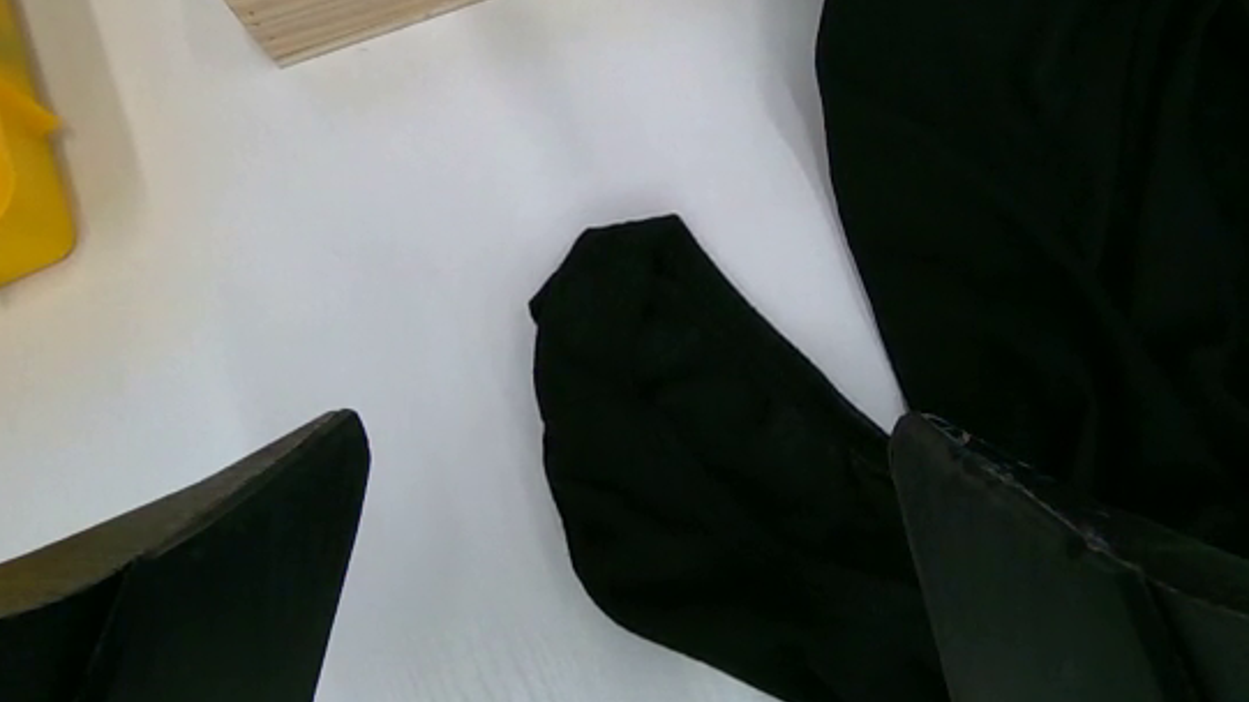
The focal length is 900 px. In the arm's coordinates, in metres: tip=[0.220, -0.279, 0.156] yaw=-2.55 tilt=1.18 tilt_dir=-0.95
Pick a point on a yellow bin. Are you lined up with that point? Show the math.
Yellow bin: pixel (1, 225)
Spot straight below the gripper: (669, 526)
Offset right in the image ≈ -0.223 m
Offset up in the image ≈ 0.095 m
Image right, in the arm's axes = (cos(yaw), sin(yaw)) = (cos(-2.55), sin(-2.55)) = (-0.830, -0.558)
Image up, in the arm's axes = (-sin(yaw), cos(yaw)) = (0.558, -0.830)
Move = offset right × image right + offset up × image up = -0.223 × (-0.830, -0.558) + 0.095 × (0.558, -0.830) = (0.238, 0.046) m
Target = tip + move = (0.220, -0.279) + (0.238, 0.046) = (0.458, -0.233) m
Distance to move = √(0.238² + 0.046²) = 0.242 m
Lined up (within 0.02 m)? 0.242 ≥ 0.02, so no
